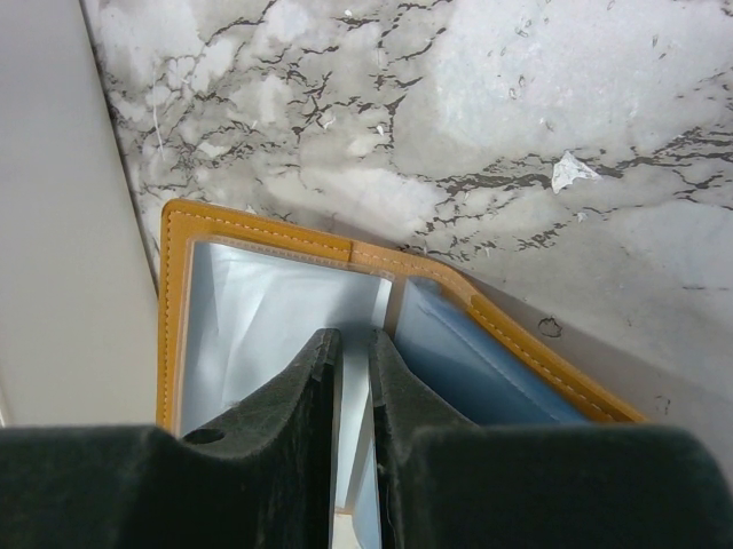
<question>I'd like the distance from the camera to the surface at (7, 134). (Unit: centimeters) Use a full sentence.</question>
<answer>The surface at (7, 134) lies at roughly 22.3 centimeters from the camera.</answer>
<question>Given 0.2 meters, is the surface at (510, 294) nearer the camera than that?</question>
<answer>yes</answer>
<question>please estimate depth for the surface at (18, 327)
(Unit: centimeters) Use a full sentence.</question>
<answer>Relative to the camera, the surface at (18, 327) sits at a depth of 21.4 centimeters.</answer>
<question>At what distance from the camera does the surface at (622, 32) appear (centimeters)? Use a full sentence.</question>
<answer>From the lens, the surface at (622, 32) is about 9.8 centimeters away.</answer>
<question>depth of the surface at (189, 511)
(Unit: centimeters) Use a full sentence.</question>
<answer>The distance between the lens and the surface at (189, 511) is 4.1 centimeters.</answer>
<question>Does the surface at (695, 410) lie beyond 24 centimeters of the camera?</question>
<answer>no</answer>
